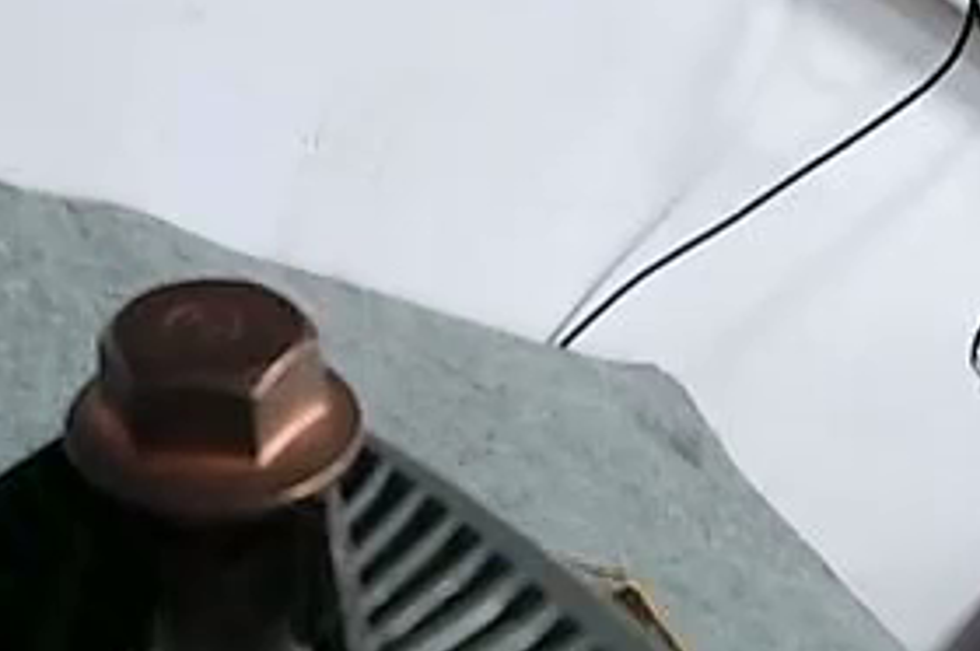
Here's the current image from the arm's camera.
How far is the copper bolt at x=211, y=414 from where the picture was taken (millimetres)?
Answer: 125
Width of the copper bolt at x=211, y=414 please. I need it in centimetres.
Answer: 2.3
